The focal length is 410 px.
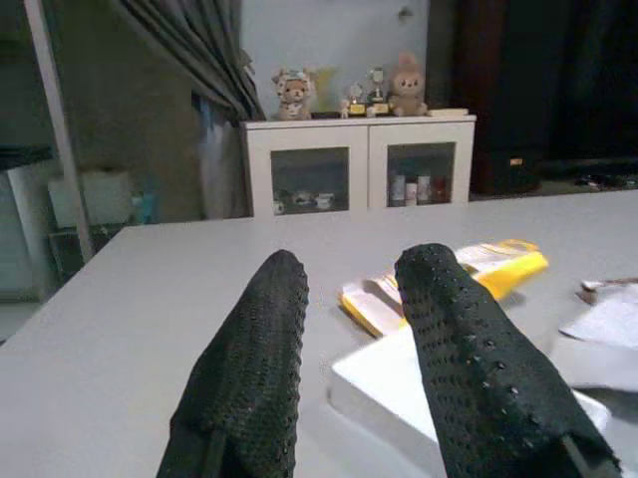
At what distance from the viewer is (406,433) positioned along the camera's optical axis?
267mm

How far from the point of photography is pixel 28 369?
0.367 m

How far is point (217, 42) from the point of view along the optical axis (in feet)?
4.271

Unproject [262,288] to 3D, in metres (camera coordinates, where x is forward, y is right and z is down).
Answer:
(0.080, -0.012, 0.010)

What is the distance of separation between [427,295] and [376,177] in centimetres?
120.7

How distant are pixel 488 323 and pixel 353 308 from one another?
1.207ft

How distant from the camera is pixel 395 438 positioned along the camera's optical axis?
0.891 feet

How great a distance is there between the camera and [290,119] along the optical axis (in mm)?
1396

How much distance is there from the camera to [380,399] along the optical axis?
28.1 cm

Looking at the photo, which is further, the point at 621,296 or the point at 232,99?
the point at 232,99

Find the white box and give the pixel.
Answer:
(399,383)

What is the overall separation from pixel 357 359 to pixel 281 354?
0.265 m

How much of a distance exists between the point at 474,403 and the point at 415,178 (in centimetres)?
134.1

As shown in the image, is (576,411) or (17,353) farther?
(17,353)

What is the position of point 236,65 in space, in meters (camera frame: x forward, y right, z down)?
(1.338, -0.281, -0.562)

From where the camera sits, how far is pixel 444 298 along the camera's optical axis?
3.01 inches

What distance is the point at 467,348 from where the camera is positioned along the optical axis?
0.214ft

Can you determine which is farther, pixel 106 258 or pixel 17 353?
pixel 106 258
